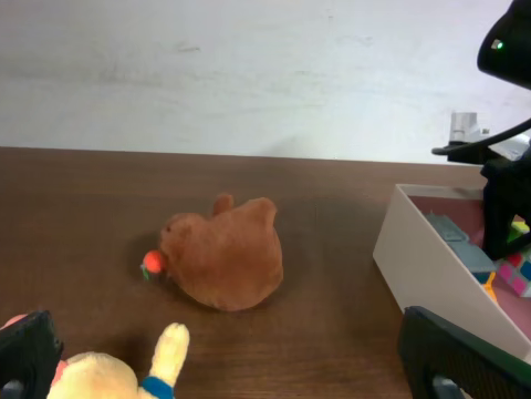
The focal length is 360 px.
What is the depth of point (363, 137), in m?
0.626
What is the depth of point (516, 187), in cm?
30.4
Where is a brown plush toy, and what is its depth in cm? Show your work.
Pixel: (220, 256)
Opposite edges: (174, 216), (281, 279)
Size in pixels = √((281 - 174)² + (279 - 216)²) = 124 px
Real size ≈ 11.0 cm
Distance from the camera = focal length · real size / size in pixels = 360 · 11.0 / 124 = 31.9 cm
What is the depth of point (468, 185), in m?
0.583
